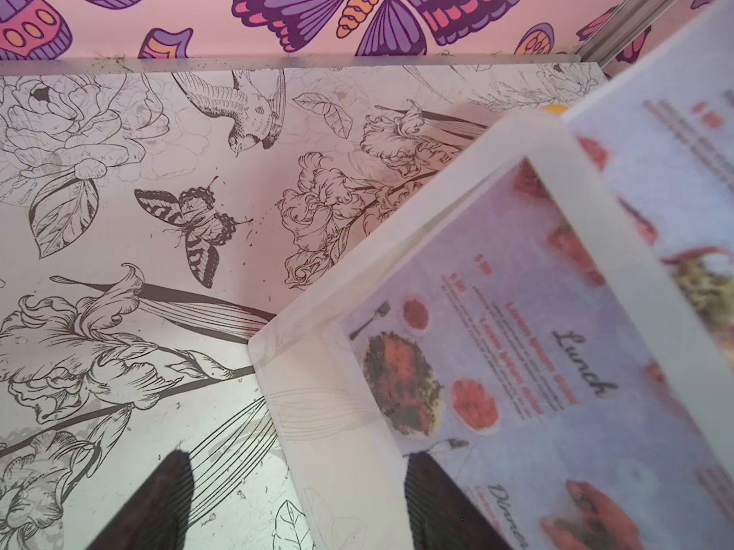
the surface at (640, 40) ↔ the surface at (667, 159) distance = 25 inches.
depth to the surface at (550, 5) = 19 inches.
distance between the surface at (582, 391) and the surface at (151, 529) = 4 inches.
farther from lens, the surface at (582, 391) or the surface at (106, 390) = The surface at (106, 390).
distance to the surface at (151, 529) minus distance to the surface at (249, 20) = -11 inches.
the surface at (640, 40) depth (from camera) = 22 inches.
